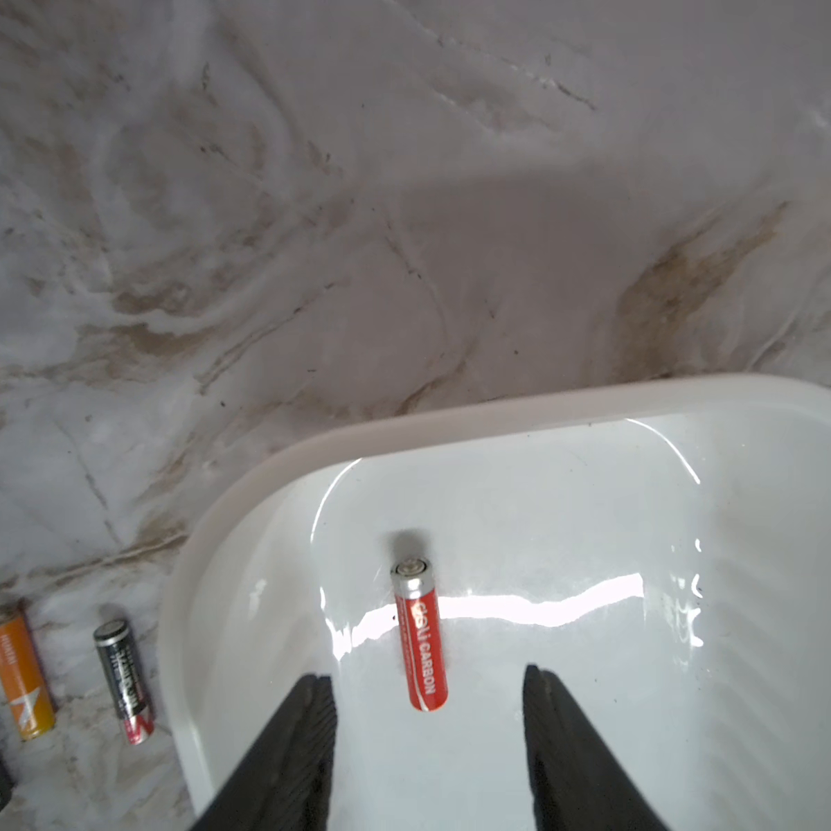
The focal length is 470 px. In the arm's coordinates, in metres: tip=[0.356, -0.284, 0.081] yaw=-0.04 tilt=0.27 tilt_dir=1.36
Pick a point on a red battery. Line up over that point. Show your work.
Red battery: at (413, 575)
Going straight down, the gripper lands at: (422, 551)
Offset right in the image: about -0.004 m
Offset up in the image: about -0.004 m
Image right, in the arm's axes = (cos(yaw), sin(yaw)) = (cos(-0.04), sin(-0.04)) = (0.999, -0.040)
Image up, in the arm's axes = (-sin(yaw), cos(yaw)) = (0.040, 0.999)
Move = offset right * image right + offset up * image up = -0.004 * (0.999, -0.040) + (-0.004) * (0.040, 0.999) = (-0.004, -0.004) m
New position = tip + move = (0.356, -0.284) + (-0.004, -0.004) = (0.352, -0.288) m
Distance to move = sqrt((-0.004)^2 + (-0.004)^2) = 0.006 m
Lined up before moving (within 0.02 m)? 0.006 < 0.02, so yes
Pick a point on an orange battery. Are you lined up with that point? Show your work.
Orange battery: at (7, 627)
Going straight down, the gripper lands at: (422, 551)
Offset right in the image: about -0.142 m
Offset up in the image: about -0.023 m
Image right, in the arm's axes = (cos(yaw), sin(yaw)) = (cos(-0.04), sin(-0.04)) = (0.999, -0.040)
Image up, in the arm's axes = (-sin(yaw), cos(yaw)) = (0.040, 0.999)
Move = offset right * image right + offset up * image up = -0.142 * (0.999, -0.040) + (-0.023) * (0.040, 0.999) = (-0.143, -0.017) m
New position = tip + move = (0.356, -0.284) + (-0.143, -0.017) = (0.213, -0.301) m
Distance to move = sqrt((-0.143)^2 + (-0.017)^2) = 0.144 m
Lined up (within 0.02 m)? 0.144 >= 0.02, so no
